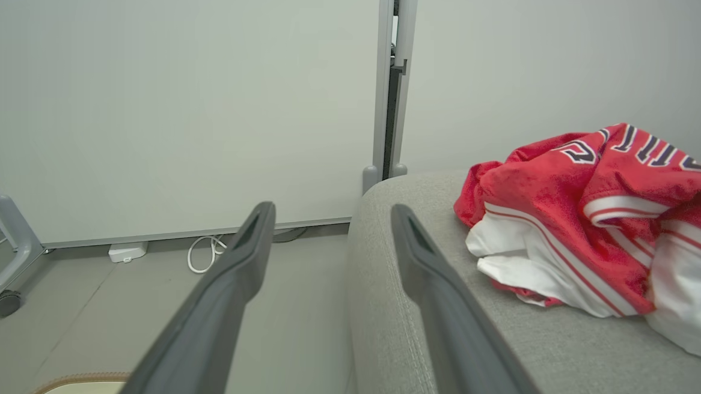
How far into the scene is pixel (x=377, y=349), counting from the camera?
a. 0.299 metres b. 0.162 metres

a

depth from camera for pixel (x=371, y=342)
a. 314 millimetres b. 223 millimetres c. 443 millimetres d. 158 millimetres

a

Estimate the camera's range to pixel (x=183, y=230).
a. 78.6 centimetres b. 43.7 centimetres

a

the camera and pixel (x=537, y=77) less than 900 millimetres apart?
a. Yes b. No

a

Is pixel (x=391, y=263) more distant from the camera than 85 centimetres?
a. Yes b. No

b

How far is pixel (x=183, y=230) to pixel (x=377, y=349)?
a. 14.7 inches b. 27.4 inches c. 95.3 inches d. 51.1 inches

b

